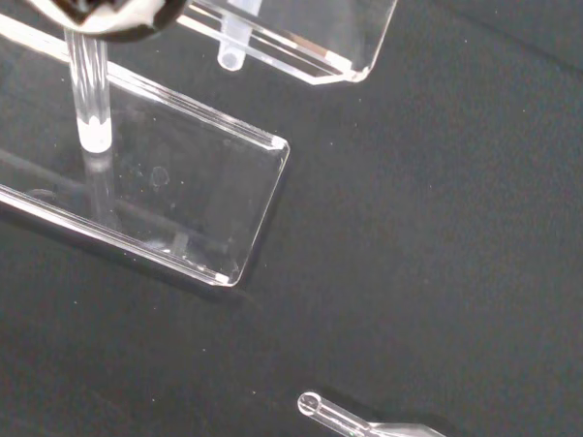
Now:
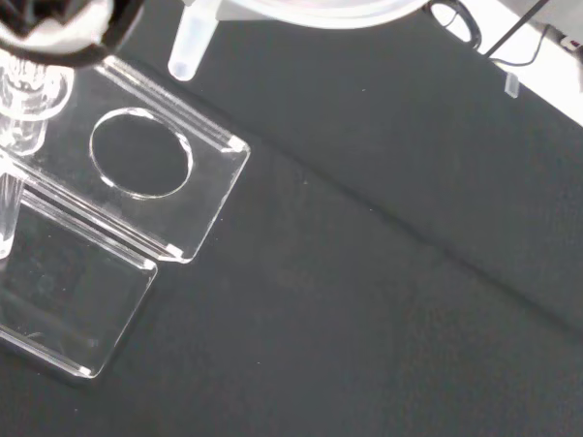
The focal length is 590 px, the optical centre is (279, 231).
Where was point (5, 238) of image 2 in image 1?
[101, 123]
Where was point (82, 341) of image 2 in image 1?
[213, 244]
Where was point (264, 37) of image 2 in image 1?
out of view
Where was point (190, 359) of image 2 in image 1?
[345, 256]
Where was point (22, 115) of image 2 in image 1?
out of view
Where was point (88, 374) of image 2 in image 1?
[227, 282]
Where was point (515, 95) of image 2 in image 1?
out of view
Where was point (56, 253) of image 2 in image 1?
[166, 139]
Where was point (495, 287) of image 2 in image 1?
out of view
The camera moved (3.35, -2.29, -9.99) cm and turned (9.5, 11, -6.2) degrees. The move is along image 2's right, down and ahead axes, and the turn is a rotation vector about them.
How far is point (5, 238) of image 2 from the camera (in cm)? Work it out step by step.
Match in image 1: (101, 123)
Lens distortion: small
With the camera's turn undone = (101, 123) rotated by (-9.5, -11, 6.2) degrees = (-18, 192)
Shift in y = 192 - 238 = -46 px
Pixels from centre = 192 - 231 = -39 px
Depth = (focal length * move down - pixels from centre * move ahead) / shift = (590 * (-2.29) - (-39) * (-9.99)) / (-46) = (-1351.1 - 389.61) / (-46) = -1740.71 / (-46) = 37.8 cm
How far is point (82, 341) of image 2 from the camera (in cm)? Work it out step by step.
Match in image 1: (213, 244)
Lens distortion: small
With the camera's turn undone = (213, 244) rotated by (-9.5, -11, 6.2) degrees = (85, 332)
Shift in y = 332 - 341 = -9 px, too small to triangulate
Estimated depth ≈ 40.6 cm
